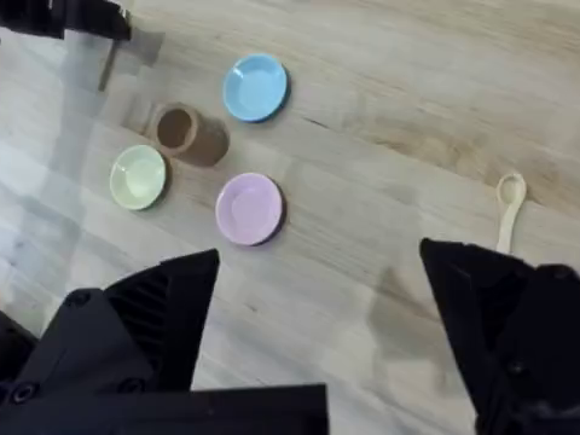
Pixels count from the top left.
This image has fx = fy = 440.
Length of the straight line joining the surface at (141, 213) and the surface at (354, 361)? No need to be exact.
Best guess: 305 millimetres.

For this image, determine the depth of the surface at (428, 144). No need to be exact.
Around 429 millimetres.

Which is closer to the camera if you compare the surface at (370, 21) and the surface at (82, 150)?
The surface at (370, 21) is nearer the lens.

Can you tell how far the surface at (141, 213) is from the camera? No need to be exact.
545 millimetres, roughly.

